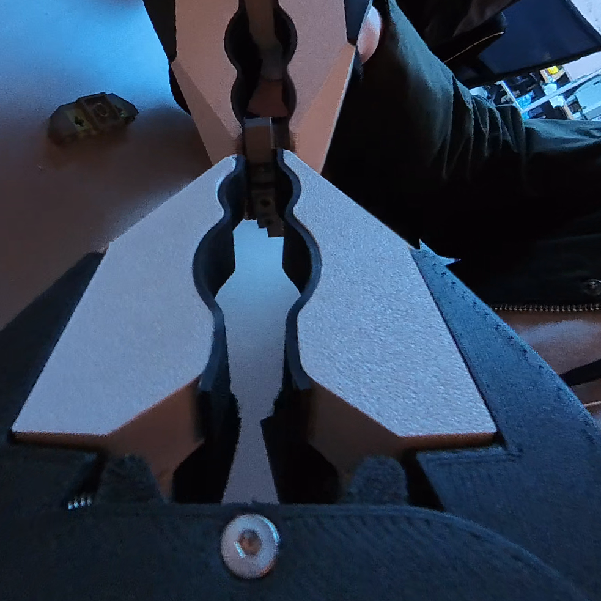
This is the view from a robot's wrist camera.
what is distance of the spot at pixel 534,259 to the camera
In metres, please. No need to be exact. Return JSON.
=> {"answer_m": 0.39}
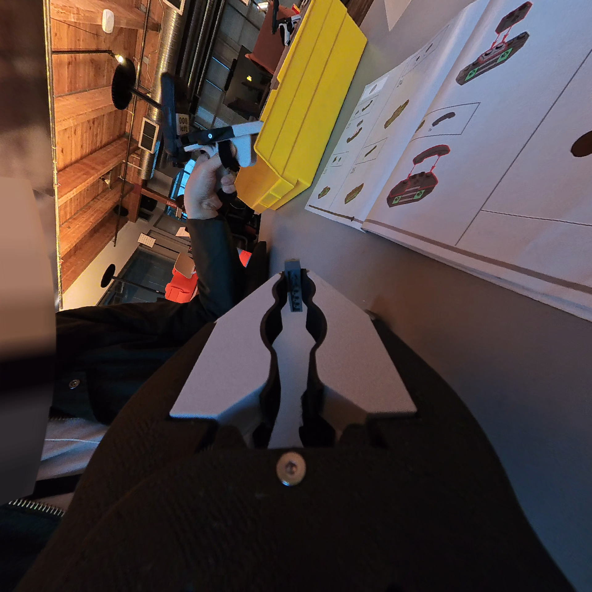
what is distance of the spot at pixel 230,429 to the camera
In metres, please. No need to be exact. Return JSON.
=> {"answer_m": 0.06}
